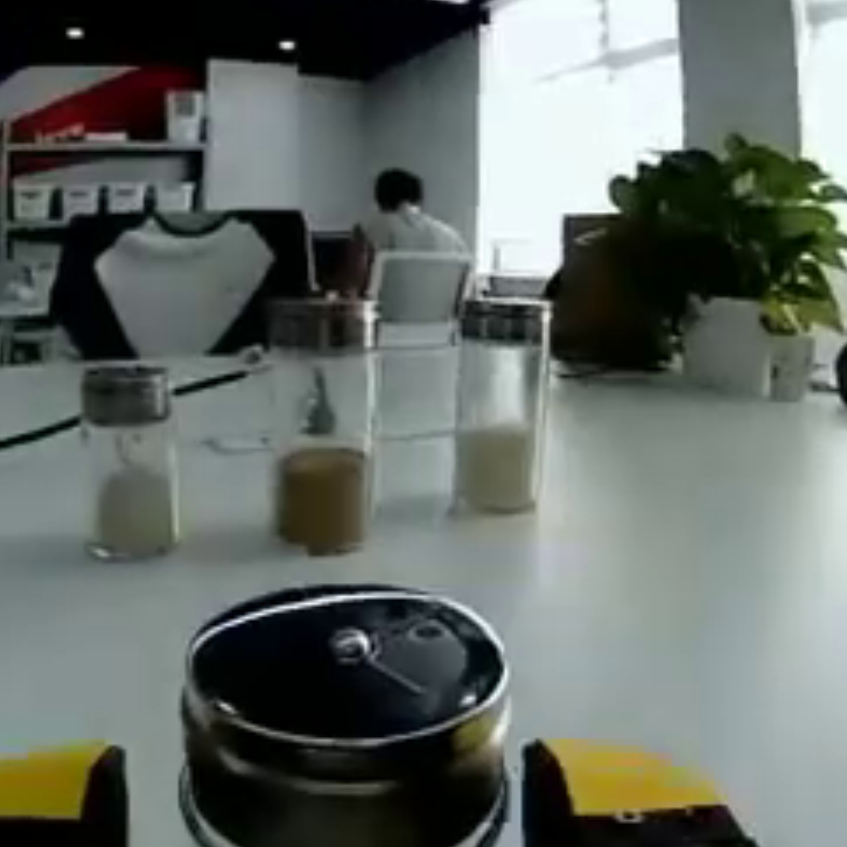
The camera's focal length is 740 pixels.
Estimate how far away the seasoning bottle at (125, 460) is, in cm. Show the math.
Physical size ≈ 4.2 cm
Edges: (88, 463), (175, 458)
Size in the image = sqrt((175 - 88)^2 + (463 - 458)^2) = 87 px
Depth = focal length * physical size / size in the image = 740 * 4.2 / 87 = 35.7 cm
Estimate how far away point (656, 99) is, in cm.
287.7
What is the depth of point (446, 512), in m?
0.424
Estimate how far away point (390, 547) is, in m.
0.369
